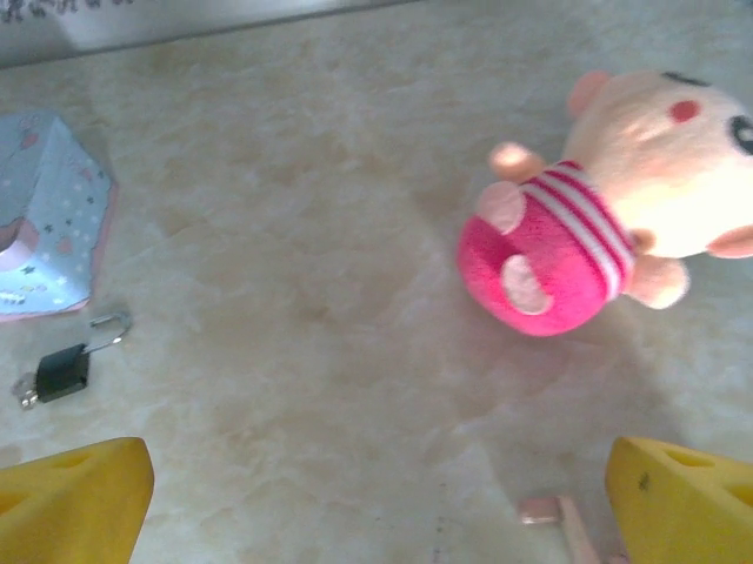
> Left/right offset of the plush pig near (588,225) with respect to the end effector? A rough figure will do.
11 cm to the right.
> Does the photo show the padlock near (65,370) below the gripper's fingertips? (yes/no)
No.
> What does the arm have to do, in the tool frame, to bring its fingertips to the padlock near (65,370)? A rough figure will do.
Move the gripper 20 cm to the left, 10 cm down and 17 cm forward.
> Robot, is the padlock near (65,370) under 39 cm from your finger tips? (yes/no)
Yes.
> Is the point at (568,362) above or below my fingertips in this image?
In the image, the point at (568,362) is above the fingertips.
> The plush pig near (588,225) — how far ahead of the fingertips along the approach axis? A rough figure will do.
Looks like 15 cm.
